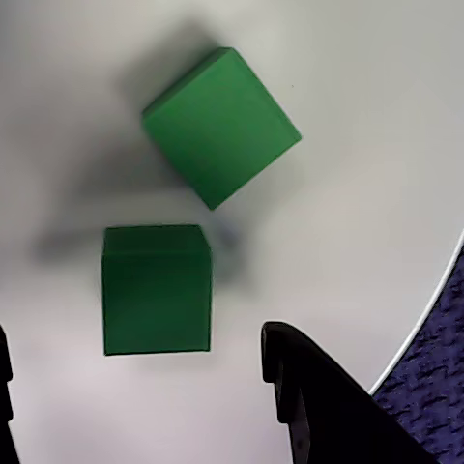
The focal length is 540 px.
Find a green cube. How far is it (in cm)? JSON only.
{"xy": [156, 266], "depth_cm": 9.8}
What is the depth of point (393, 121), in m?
0.117
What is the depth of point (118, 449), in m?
0.126
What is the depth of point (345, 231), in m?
0.122
